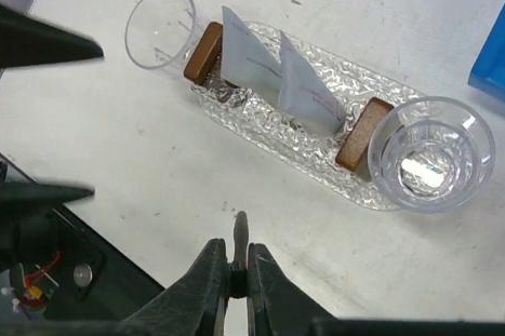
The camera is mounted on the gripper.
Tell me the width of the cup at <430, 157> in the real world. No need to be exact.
3 in
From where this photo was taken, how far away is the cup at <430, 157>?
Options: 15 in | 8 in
15 in
